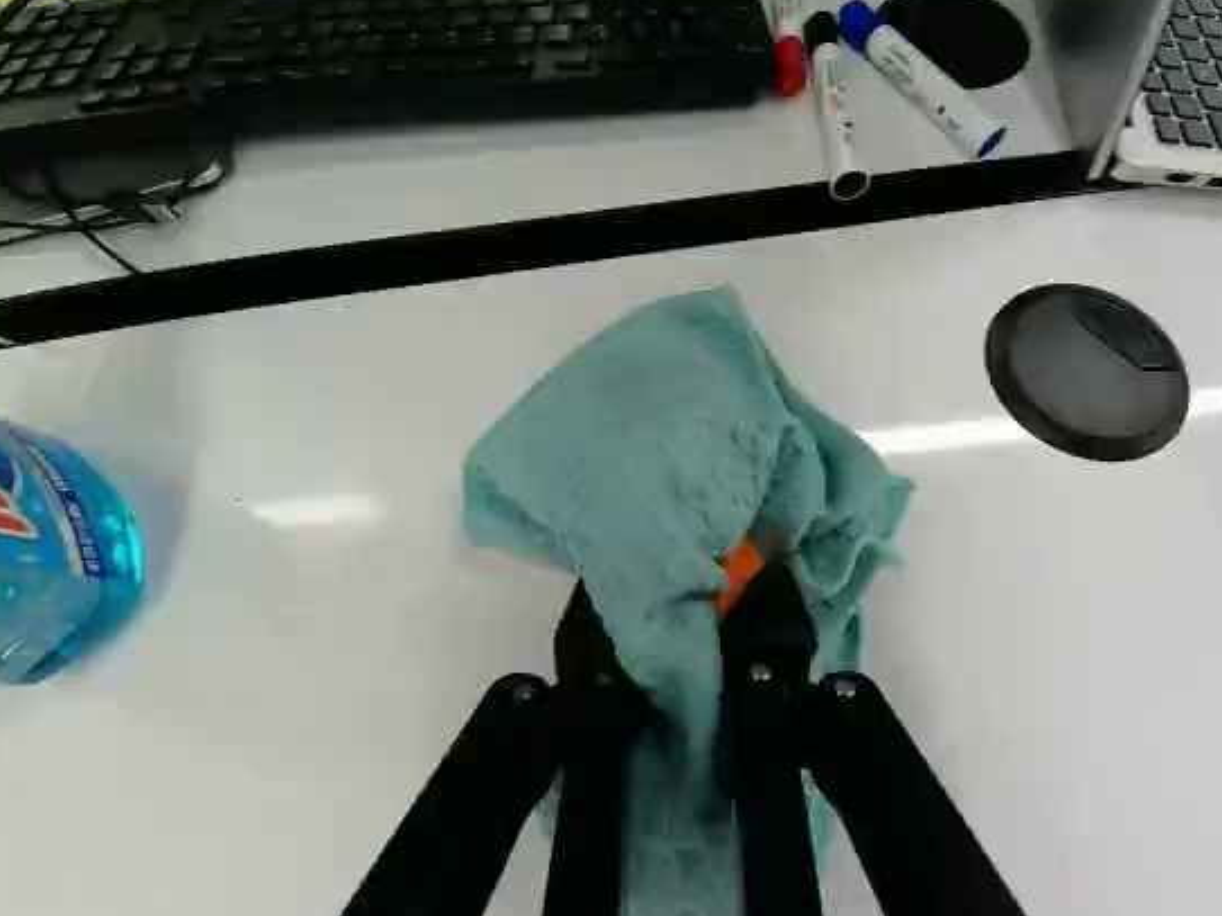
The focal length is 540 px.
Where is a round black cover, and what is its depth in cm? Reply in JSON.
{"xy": [1088, 376], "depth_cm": 23.8}
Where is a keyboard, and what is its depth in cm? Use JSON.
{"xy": [388, 46], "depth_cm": 26.8}
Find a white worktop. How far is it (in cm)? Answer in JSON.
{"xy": [320, 800], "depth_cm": 18.5}
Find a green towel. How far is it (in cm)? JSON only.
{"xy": [658, 462], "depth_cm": 12.1}
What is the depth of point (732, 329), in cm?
14.9
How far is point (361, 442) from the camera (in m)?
0.233
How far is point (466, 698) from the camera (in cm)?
19.7
